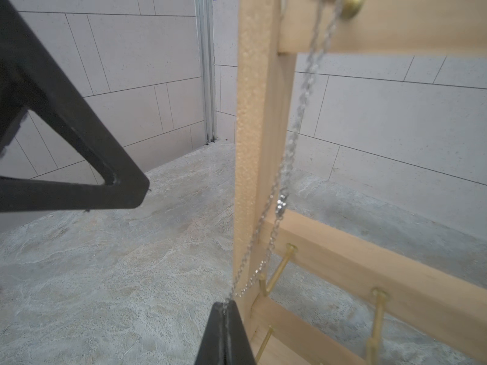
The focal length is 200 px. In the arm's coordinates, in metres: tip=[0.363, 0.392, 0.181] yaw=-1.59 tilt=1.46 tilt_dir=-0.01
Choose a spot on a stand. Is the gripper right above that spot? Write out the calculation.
Stand: at (255, 126)
Where the gripper would land: below the picture
Gap right in the picture: about 0.015 m
Gap up in the picture: about 0.028 m
Picture right, in the arm's axes = (cos(yaw), sin(yaw)) = (cos(-1.59), sin(-1.59)) = (-0.019, -1.000)
Picture up, in the arm's axes = (-sin(yaw), cos(yaw)) = (1.000, -0.019)
Move = gap right * picture right + gap up * picture up = 0.015 * (-0.019, -1.000) + 0.028 * (1.000, -0.019) = (0.028, -0.016) m
Goal = tip + move = (0.363, 0.392) + (0.028, -0.016) = (0.391, 0.376) m
Distance to move = sqrt(0.028^2 + (-0.016)^2) = 0.032 m
Lined up (within 0.02 m)? 0.032 >= 0.02, so no
